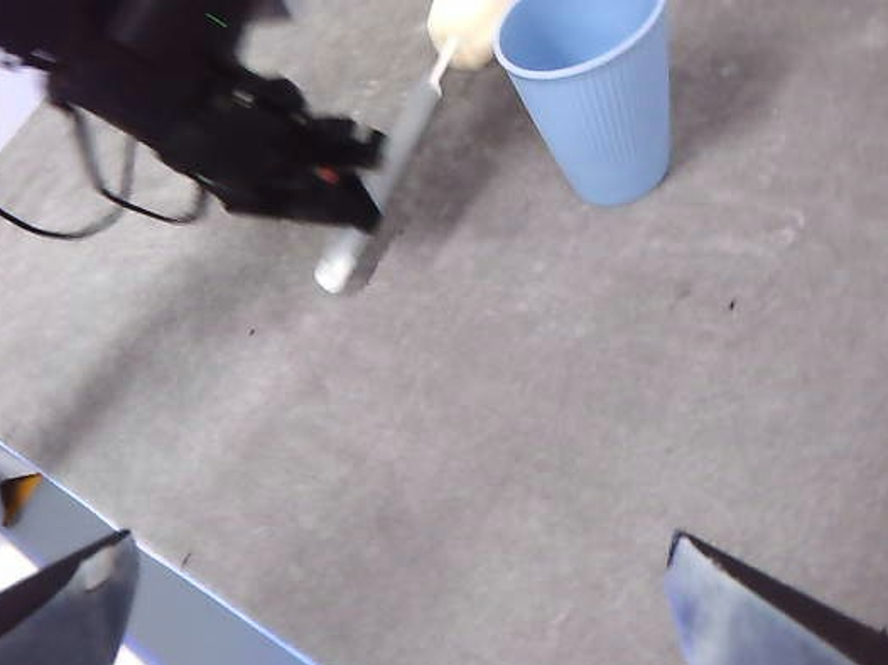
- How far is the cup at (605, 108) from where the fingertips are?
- approximately 0.303 meters
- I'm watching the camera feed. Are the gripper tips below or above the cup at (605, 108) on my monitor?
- below
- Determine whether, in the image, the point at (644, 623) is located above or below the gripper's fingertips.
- below
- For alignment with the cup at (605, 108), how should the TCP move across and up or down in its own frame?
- 0.096 meters right, 0.071 meters up
